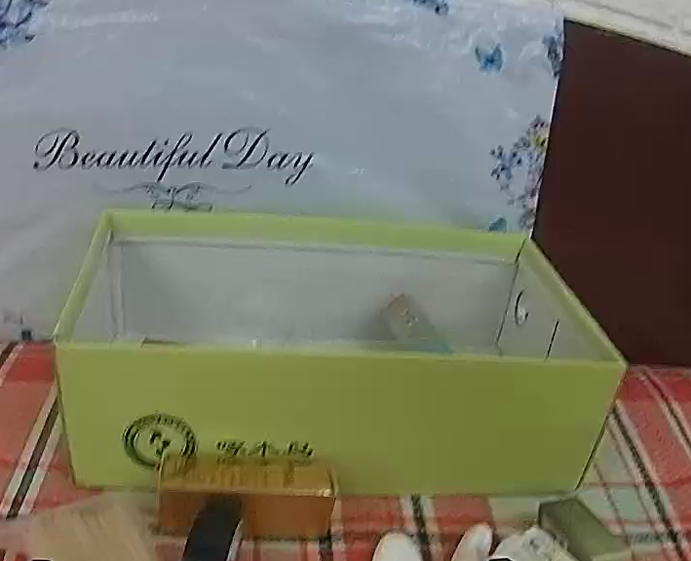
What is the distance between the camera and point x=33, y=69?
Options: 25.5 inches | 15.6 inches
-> 15.6 inches
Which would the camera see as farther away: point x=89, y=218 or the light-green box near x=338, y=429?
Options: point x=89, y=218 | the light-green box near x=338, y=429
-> point x=89, y=218
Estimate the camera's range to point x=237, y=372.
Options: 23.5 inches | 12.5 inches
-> 12.5 inches
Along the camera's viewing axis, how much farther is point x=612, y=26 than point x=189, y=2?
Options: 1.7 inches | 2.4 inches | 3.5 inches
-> 2.4 inches
